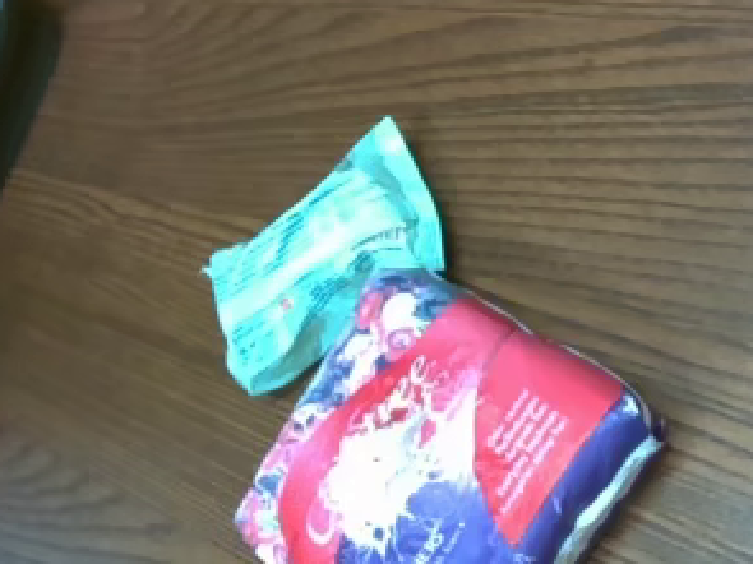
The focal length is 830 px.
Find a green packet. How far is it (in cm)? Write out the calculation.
Position in the image: (358, 230)
Edges: (226, 332), (425, 185)
Size in the image = sqrt((425 - 226)**2 + (332 - 185)**2) = 247 px
Physical size ~ 11.6 cm
Distance from the camera = focal length * physical size / size in the image = 830 * 11.6 / 247 = 39.0 cm
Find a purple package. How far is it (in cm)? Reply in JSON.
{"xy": [465, 447], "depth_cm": 28.4}
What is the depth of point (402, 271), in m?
0.323
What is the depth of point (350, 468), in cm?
30.2
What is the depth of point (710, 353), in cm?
30.8
